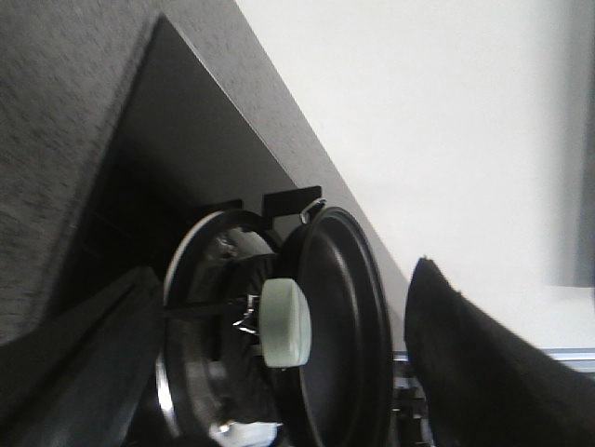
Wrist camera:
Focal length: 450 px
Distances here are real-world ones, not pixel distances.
| Euclidean the spot at column 437, row 252–the spot at column 62, row 226 | 26 inches. |
| the spot at column 183, row 396 distance from the spot at column 333, row 237 | 6 inches. |
| d_depth(the spot at column 333, row 237, the spot at column 26, row 123) | 5 inches. |
| distance camera to the spot at column 567, row 395 | 3 inches. |
| camera depth of the spot at column 183, row 396 | 10 inches. |
| distance camera to the spot at column 62, row 226 | 9 inches. |
| proximity winner the spot at column 437, row 252 vs the spot at column 285, row 408 | The spot at column 285, row 408. |
| point-to-point distance the spot at column 26, row 123–the spot at column 567, row 395 | 9 inches. |
